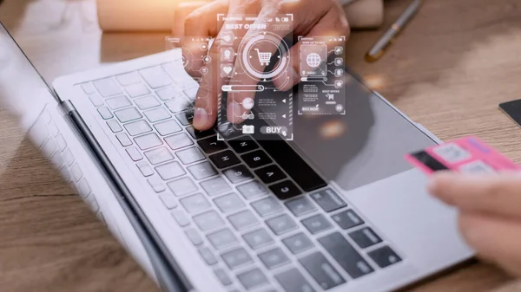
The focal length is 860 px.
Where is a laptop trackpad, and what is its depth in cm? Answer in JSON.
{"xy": [359, 140], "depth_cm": 66.2}
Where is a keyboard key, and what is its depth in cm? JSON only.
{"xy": [293, 165], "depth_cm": 63.7}
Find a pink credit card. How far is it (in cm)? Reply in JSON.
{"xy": [462, 158], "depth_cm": 56.7}
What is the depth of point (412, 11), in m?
0.838
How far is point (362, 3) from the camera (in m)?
0.805
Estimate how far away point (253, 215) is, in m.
0.593
